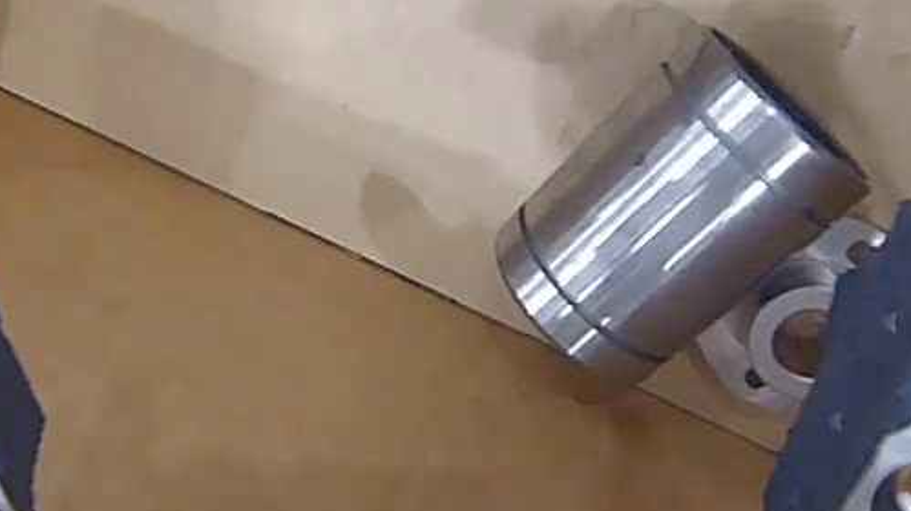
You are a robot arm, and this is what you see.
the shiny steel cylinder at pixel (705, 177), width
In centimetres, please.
4.8 cm
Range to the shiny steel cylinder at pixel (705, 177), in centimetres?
17.8 cm
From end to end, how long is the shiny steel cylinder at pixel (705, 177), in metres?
0.073 m
